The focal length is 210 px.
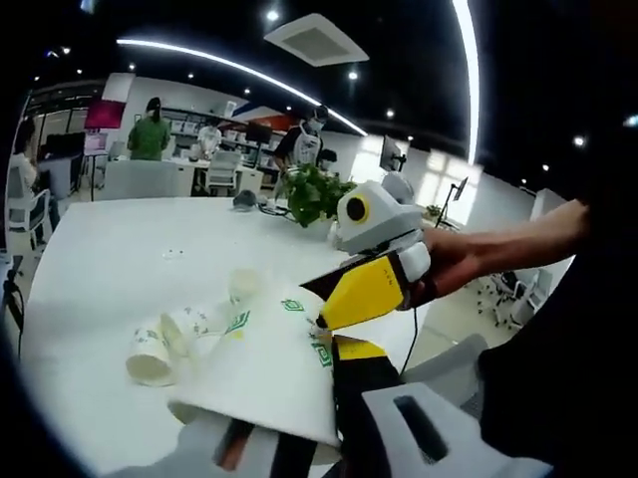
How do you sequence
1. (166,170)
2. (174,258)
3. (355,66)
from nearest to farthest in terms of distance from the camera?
(174,258), (166,170), (355,66)

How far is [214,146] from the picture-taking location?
10.390ft

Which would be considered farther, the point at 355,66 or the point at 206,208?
the point at 355,66

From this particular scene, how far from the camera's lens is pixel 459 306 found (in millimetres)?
2514

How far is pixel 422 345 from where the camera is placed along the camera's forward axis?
165.6 centimetres

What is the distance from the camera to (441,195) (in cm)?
482.7

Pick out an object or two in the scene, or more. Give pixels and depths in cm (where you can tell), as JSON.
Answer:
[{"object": "large white cup", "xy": [265, 373]}, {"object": "potted plant", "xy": [313, 194], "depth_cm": 81.1}, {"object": "white table", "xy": [110, 250]}]

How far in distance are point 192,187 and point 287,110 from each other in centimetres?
417.6

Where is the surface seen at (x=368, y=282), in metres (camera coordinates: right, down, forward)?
(0.022, 0.022, 0.103)

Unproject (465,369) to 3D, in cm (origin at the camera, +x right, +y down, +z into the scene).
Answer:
(22.3, 20.8, 22.9)

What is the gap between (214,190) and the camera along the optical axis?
109.41 inches

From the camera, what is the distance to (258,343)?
0.233ft

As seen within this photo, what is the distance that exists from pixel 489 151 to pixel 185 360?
5961mm

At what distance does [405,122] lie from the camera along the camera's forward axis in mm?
4377

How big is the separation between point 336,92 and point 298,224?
424.0cm

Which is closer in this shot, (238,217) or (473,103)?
(238,217)

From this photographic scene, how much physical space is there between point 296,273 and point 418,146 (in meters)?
5.900

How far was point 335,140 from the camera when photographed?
626.9 cm
